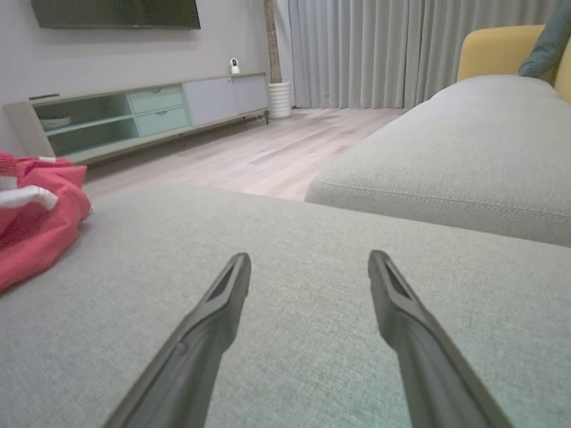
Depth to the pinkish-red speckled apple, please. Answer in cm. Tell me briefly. I can't find the pinkish-red speckled apple in this picture.
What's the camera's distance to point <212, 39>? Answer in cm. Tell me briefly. The depth of point <212, 39> is 290 cm.
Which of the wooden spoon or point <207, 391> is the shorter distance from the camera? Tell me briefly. I can't spot any wooden spoon.
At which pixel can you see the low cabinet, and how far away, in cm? <120, 119>, 207 cm
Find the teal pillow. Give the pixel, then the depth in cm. <554, 42>, 158 cm
